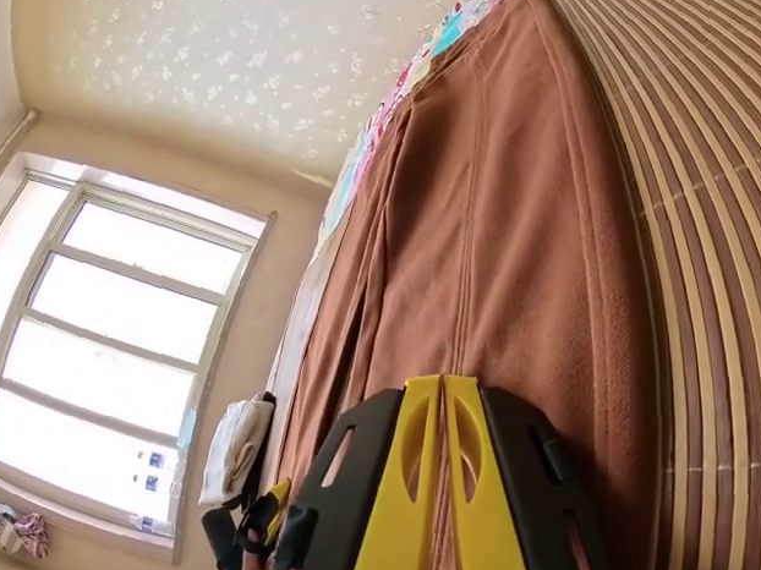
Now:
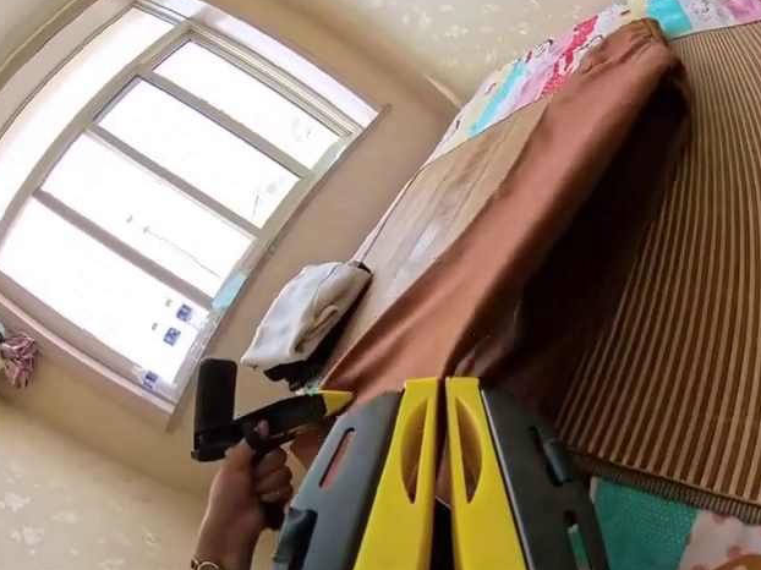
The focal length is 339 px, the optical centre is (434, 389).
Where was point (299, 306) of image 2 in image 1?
[224, 450]
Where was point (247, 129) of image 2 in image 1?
[159, 276]
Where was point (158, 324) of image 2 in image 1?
[137, 476]
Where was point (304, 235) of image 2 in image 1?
[231, 363]
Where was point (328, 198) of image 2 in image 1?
[244, 320]
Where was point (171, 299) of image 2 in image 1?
[142, 450]
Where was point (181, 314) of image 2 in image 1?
[154, 462]
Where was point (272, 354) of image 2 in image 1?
[214, 496]
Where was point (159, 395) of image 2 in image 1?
[159, 535]
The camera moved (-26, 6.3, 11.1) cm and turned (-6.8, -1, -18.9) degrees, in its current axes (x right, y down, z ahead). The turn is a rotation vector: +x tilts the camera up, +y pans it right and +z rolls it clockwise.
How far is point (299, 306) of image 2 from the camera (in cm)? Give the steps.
Match in image 1: (224, 450)
Lens distortion: too large to triangulate
Depth ≈ 69.3 cm
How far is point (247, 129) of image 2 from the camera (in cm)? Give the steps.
Match in image 1: (159, 276)
Lens distortion: too large to triangulate
Depth ≈ 131.4 cm
